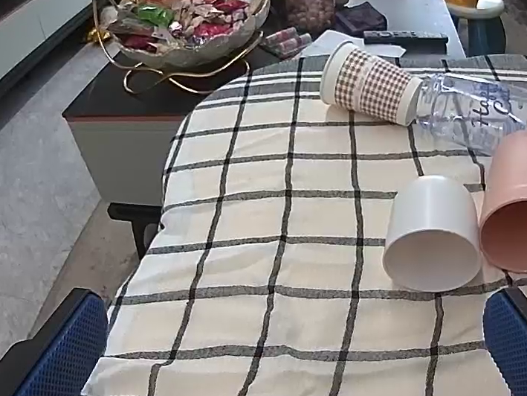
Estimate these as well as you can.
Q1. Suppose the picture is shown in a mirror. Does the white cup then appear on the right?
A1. no

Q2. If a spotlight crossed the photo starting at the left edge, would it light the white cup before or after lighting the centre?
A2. after

